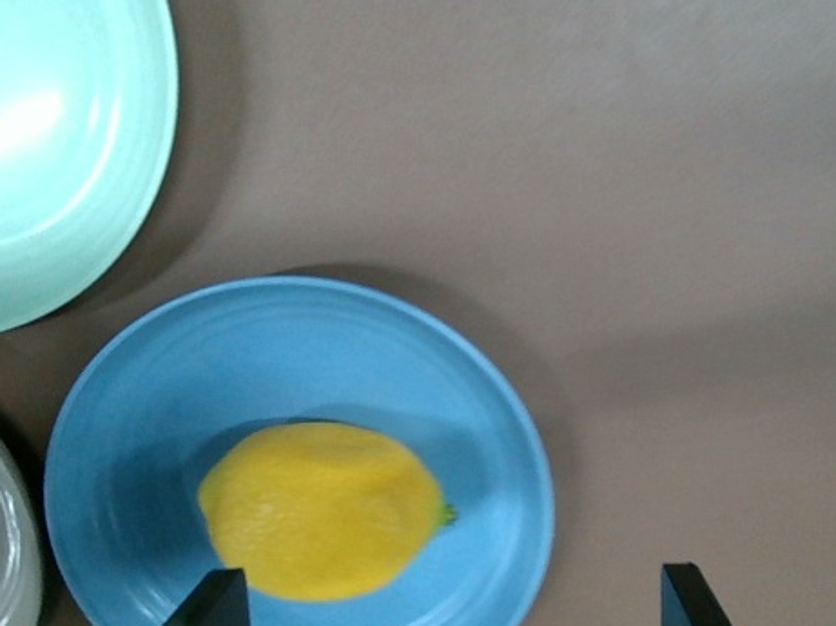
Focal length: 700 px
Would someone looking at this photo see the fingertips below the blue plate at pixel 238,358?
Yes.
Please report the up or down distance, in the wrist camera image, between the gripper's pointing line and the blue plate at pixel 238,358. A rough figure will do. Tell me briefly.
3 centimetres up relative to the gripper axis.
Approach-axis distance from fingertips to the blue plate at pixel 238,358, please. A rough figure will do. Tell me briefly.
About 12 centimetres along the axis.
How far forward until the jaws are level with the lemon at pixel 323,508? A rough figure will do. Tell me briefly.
7 centimetres ahead.
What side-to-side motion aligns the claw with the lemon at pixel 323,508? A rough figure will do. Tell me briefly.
5 centimetres to the left, more or less.
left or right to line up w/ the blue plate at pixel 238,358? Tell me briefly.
Left, no doubt.
